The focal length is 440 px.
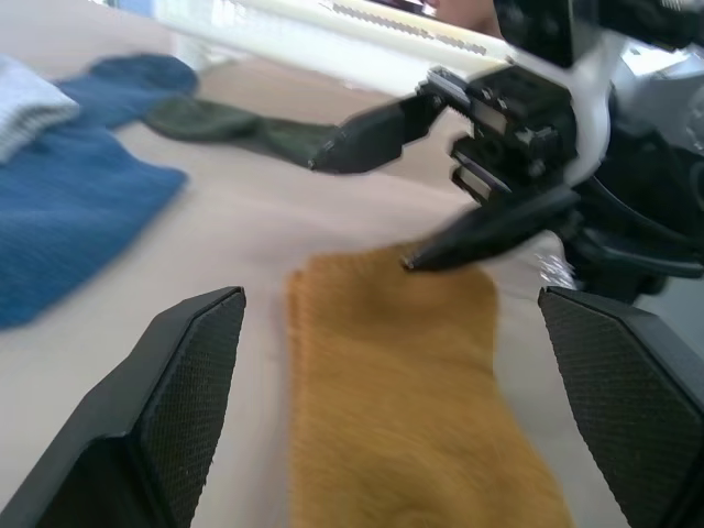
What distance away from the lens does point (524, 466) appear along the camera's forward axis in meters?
0.140

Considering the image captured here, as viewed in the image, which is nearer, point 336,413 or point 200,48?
point 336,413

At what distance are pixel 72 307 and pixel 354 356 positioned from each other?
0.361ft

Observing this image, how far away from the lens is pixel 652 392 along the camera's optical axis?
65 mm

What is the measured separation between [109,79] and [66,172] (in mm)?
180

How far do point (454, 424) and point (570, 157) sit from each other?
12.2 centimetres

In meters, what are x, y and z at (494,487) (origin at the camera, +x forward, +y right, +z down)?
(0.133, 0.043, 0.069)

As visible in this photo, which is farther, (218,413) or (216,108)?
(216,108)

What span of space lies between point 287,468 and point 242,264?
10.7 cm

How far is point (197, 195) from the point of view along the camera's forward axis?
25.5 cm

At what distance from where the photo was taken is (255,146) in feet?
1.079

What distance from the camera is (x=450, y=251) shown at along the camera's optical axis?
0.501 ft

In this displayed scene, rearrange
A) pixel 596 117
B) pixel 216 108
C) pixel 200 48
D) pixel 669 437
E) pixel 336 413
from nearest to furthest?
pixel 669 437 < pixel 336 413 < pixel 596 117 < pixel 216 108 < pixel 200 48

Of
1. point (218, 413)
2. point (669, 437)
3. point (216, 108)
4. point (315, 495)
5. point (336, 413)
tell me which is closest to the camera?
point (669, 437)

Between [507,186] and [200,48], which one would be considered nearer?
[507,186]

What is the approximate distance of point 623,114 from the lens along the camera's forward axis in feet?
0.650

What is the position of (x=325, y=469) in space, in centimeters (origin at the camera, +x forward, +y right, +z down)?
(12.7, -0.9, 6.0)

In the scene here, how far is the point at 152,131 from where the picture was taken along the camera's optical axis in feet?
1.040

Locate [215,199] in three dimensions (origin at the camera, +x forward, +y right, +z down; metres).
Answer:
(0.255, -0.082, -0.039)

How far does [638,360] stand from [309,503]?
9.2cm

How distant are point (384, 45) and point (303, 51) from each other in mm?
65

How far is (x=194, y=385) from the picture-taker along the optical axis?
72 millimetres

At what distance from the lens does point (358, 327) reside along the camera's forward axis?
0.576 feet
